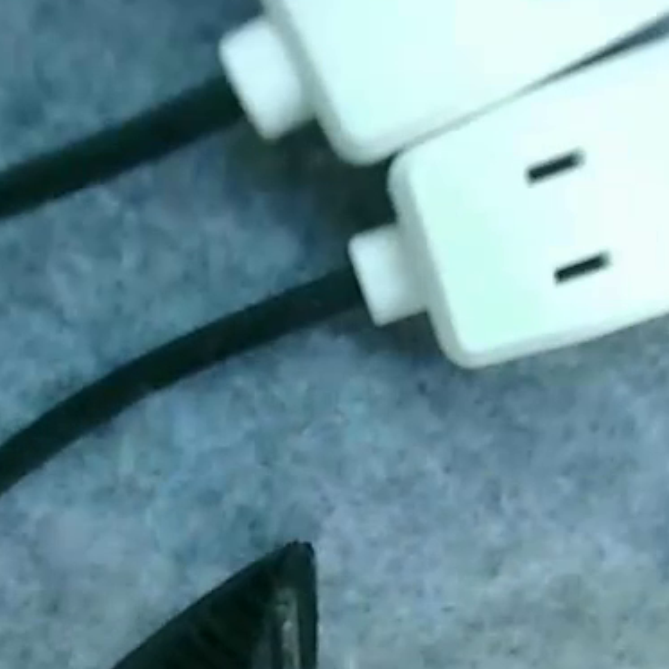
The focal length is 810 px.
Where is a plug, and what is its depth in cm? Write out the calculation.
Pixel: (659, 180)
Endpoints: (556, 81), (641, 320)
Span in pixels = sqrt((641 - 556)^2 + (320 - 81)^2) = 254 px
True span: about 2.9 cm
Distance = focal length * true span / span in pixels = 810 * 2.9 / 254 = 9.2 cm
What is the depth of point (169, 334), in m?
0.11
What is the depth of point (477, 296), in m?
0.10
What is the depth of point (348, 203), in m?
0.11
